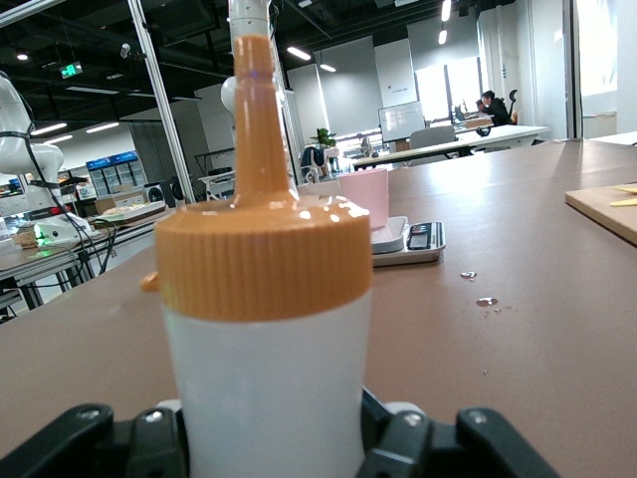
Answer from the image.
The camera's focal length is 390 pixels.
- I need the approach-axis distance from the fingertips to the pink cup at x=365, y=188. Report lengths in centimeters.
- ~39.3 cm
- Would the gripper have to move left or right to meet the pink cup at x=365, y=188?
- right
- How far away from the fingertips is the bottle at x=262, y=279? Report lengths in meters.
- ~0.104 m
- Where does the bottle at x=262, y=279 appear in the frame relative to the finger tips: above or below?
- above
